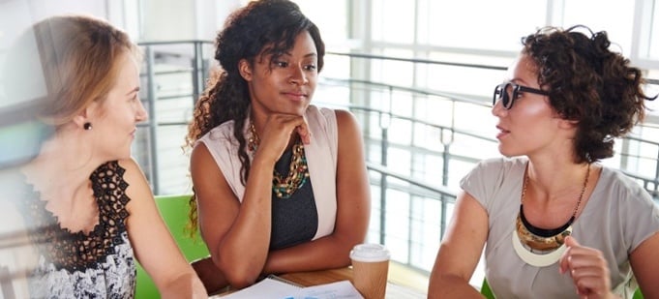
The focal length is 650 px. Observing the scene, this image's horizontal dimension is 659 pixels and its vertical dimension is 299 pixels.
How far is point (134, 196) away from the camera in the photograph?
1165 millimetres

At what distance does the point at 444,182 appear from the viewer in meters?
3.26

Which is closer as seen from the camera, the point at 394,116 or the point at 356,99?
the point at 394,116

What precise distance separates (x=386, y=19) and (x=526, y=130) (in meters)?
4.92

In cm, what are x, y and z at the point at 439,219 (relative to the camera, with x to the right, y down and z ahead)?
(57, 36, 337)

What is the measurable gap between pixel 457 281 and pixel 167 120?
367 cm

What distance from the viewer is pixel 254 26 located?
4.69 ft

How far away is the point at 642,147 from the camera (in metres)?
3.89

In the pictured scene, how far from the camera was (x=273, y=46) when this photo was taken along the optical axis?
4.66 ft

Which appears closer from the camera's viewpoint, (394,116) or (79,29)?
(79,29)

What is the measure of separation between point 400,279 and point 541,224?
7.01 feet

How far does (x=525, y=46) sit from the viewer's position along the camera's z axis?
1216 mm

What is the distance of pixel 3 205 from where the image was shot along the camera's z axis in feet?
1.44

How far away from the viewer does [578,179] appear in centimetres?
121

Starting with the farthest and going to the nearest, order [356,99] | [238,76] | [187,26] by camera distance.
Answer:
[356,99]
[187,26]
[238,76]

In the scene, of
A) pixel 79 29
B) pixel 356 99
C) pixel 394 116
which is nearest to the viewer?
pixel 79 29

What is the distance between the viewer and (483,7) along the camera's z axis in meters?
5.32

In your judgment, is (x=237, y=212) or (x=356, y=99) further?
(x=356, y=99)

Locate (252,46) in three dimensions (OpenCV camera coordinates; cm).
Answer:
(-17, -23, 145)

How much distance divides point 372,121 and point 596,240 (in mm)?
4439

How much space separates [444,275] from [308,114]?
53 cm

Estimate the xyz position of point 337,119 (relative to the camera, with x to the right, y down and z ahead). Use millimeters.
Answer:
(18, -70, 1523)

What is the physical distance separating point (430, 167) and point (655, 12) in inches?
72.3
